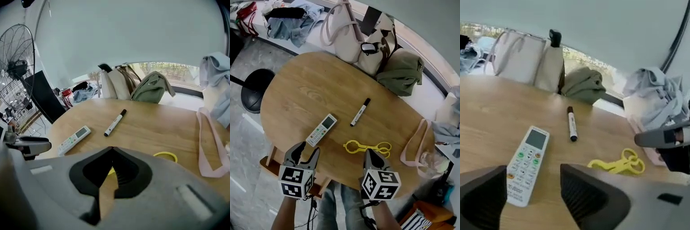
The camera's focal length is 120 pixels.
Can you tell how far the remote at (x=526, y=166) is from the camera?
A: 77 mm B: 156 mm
B: 156 mm
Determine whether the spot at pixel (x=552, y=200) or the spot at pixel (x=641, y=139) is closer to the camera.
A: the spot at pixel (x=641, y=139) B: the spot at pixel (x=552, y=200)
B: the spot at pixel (x=552, y=200)
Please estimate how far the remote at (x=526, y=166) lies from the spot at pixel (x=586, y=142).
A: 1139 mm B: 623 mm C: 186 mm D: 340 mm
C: 186 mm
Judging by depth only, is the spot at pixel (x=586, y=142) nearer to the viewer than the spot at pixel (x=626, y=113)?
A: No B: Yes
B: Yes
